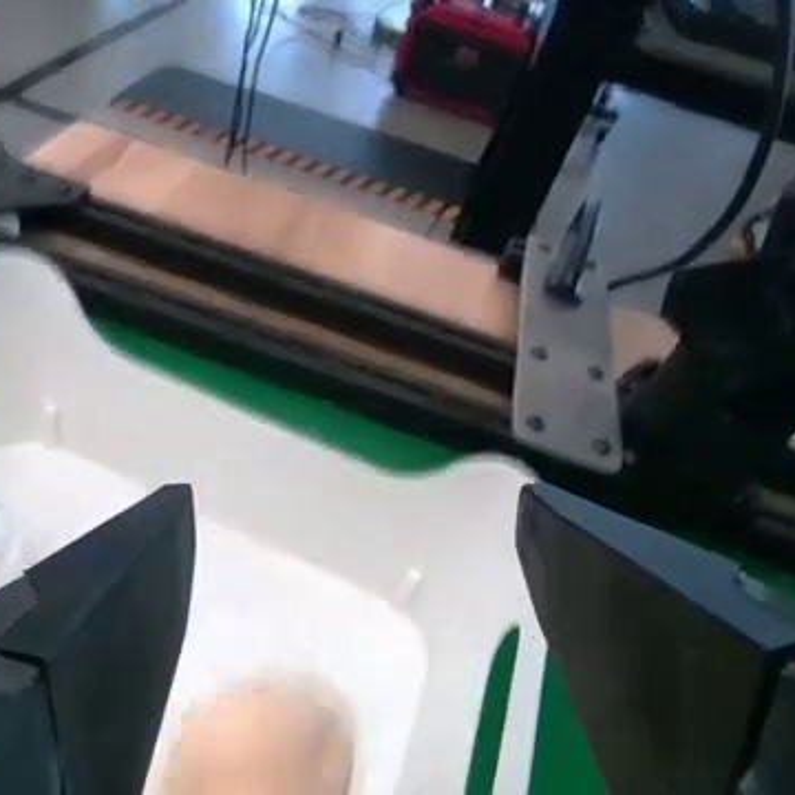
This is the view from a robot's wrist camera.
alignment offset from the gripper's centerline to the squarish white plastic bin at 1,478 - left: 0.115 m; down: 0.057 m
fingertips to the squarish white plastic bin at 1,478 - 0.186 m
